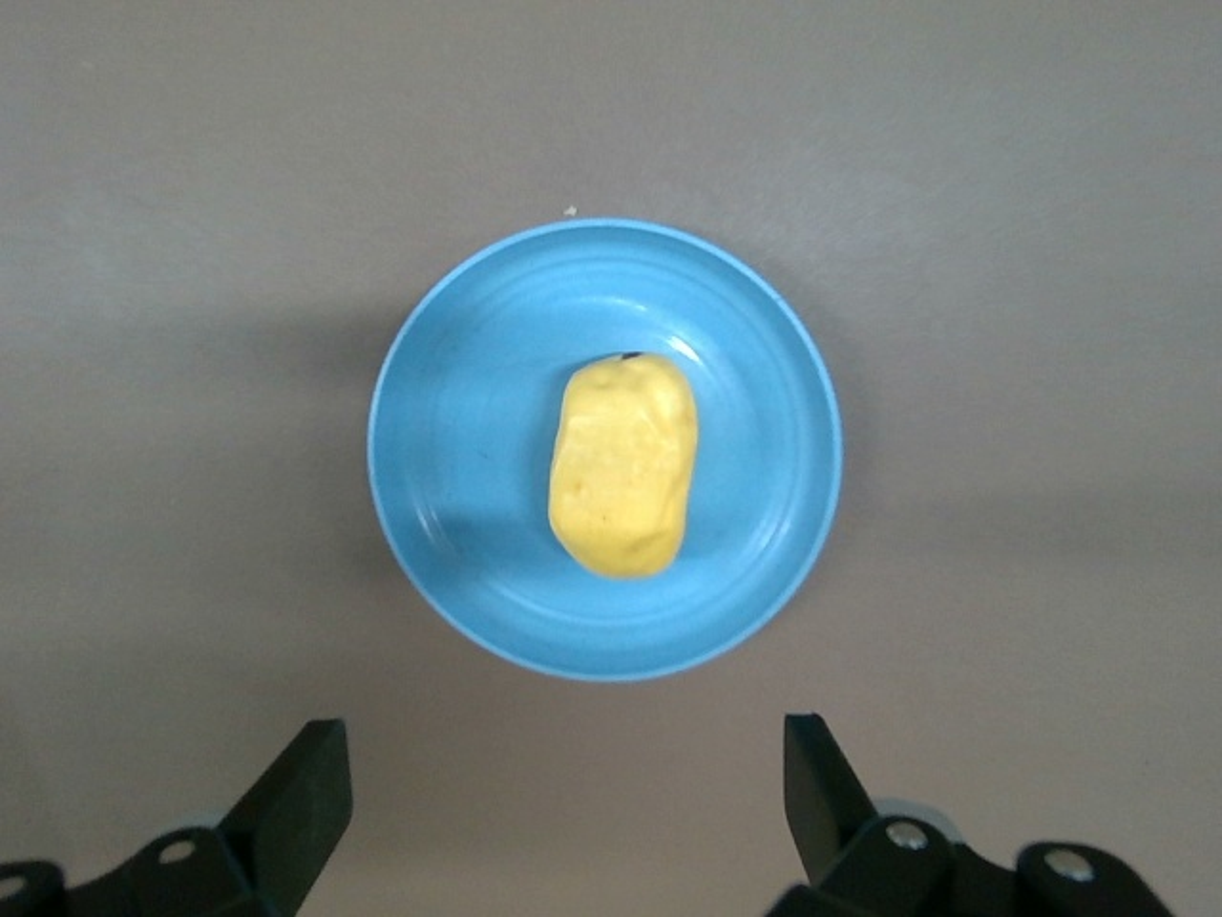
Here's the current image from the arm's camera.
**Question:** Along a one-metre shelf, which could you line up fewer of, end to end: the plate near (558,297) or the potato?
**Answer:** the plate

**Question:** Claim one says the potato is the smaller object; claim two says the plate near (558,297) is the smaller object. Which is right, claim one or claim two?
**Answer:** claim one

